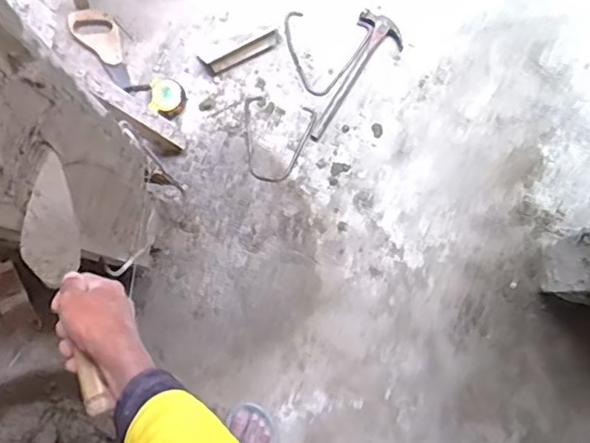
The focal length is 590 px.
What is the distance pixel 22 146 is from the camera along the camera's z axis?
582 millimetres

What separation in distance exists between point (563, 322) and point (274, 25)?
87.8 centimetres

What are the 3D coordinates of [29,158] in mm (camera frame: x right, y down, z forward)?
(-270, -64, 598)

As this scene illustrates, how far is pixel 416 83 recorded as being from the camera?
1.305 meters

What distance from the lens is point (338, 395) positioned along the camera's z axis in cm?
121.9

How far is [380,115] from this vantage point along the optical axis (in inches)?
51.09

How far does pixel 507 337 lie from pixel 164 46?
966 millimetres

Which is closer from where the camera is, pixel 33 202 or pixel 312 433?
pixel 33 202

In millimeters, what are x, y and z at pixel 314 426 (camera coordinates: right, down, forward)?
(40, 422, 1215)

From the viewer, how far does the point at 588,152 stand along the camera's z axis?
4.170 feet

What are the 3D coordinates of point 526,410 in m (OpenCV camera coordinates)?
(0.469, 0.382, 1.191)

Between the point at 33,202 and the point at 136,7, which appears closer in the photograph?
the point at 33,202

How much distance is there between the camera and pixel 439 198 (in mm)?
1273

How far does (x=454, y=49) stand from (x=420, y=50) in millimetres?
77

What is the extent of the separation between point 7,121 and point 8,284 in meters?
0.782

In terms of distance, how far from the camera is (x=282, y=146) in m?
1.291

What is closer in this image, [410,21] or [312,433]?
[312,433]

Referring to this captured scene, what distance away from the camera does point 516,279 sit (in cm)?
122.9

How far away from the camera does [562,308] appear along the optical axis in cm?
118.1

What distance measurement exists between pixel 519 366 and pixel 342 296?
15.17 inches

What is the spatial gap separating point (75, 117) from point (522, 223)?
3.065 ft

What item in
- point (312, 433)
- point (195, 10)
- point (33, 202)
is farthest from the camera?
point (195, 10)

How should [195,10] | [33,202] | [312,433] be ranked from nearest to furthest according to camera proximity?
1. [33,202]
2. [312,433]
3. [195,10]
